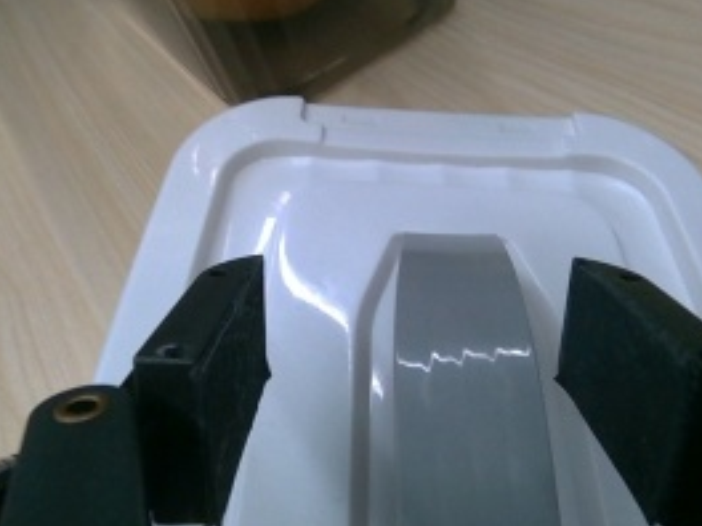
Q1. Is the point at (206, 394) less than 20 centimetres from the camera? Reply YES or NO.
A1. YES

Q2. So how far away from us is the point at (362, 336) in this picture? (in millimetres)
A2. 152 millimetres

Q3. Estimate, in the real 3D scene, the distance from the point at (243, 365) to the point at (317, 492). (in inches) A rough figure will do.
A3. 3 inches

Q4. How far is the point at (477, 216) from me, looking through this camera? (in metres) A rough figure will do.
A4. 0.17 metres

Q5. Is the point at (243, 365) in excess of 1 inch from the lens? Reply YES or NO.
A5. YES

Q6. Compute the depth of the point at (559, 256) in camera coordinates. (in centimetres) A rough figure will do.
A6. 17 centimetres

